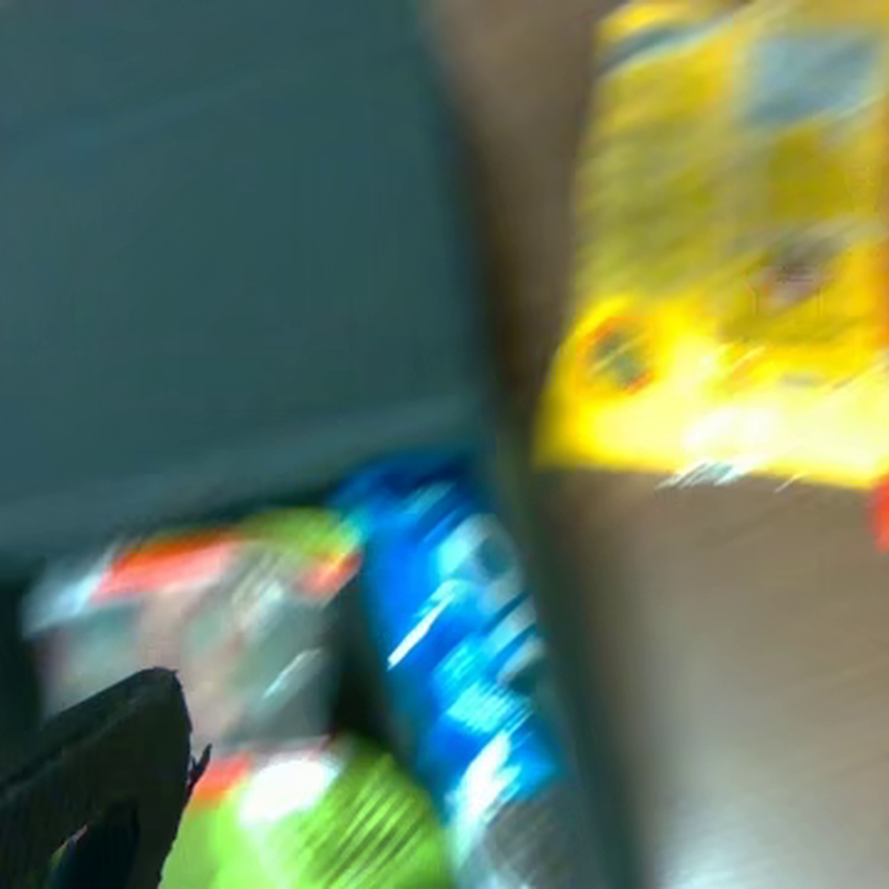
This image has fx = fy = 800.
Operator: Which answer, left or right, is the mistaken side of the gripper where the yellow packet seen at 749,248 sits in the camera view?
Robot: Left.
Operator: Stitching this image onto the right end of a panorama, would the yellow packet seen at 749,248 sit nearer the stitch line than the far edge?
Robot: No.
